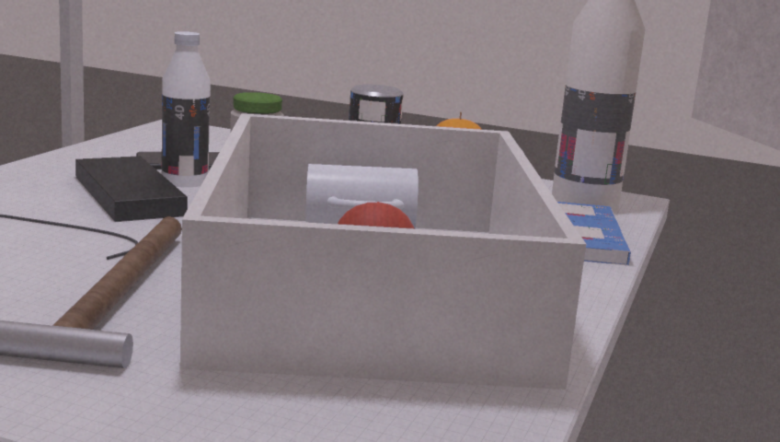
How far is the bottle near (186, 114) from the hammer near (90, 311)? Reply in plain English.

It comes to 46.3cm.

How far is pixel (128, 232) from the mug near (357, 189)? Reply in plain English.

It comes to 25.4cm.

How far is the box near (131, 189) from pixel (296, 175)? Reply in plain English.

It comes to 19.0cm.

How far is pixel (317, 264) from pixel (315, 174)? Reply in plain English.

It comes to 29.2cm.

How far is pixel (269, 168) from pixel (461, 178)? Reply in plain English.

It comes to 21.6cm.

Which is closer: the bottle near (186, 114), the hammer near (90, 311)? Reply in plain English.

It's the hammer.

So which is further, pixel (317, 264) or pixel (461, 178)? Reply in plain English.

Pixel (461, 178), by depth.

